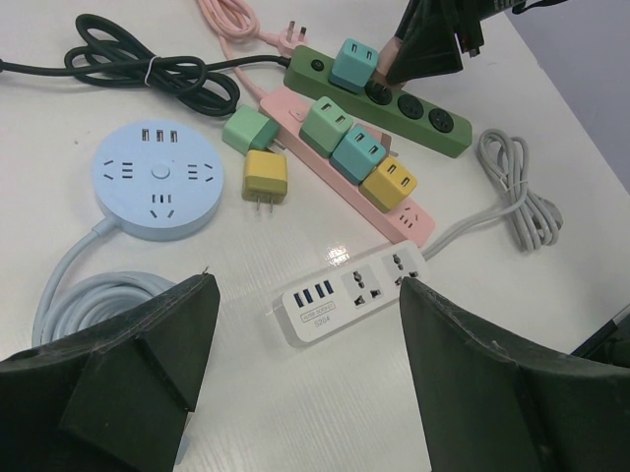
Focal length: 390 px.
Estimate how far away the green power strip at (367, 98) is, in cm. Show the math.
Physical size ≈ 24.1 cm
Edge pixels: (291, 64), (470, 144)
Size in pixels = √((470 − 291)² + (144 − 64)²) = 196 px
Distance = focal length × physical size ÷ size in pixels = 390 × 24.1 ÷ 196 = 48.0 cm
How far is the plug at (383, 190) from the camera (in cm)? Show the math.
Physical size ≈ 4.7 cm
Edge pixels: (372, 203), (404, 168)
Size in pixels = √((404 − 372)² + (203 − 168)²) = 47 px
Distance = focal length × physical size ÷ size in pixels = 390 × 4.7 ÷ 47 = 39.0 cm
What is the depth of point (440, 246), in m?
0.438
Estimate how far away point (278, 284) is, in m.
0.362
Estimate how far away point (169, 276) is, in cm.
33.1
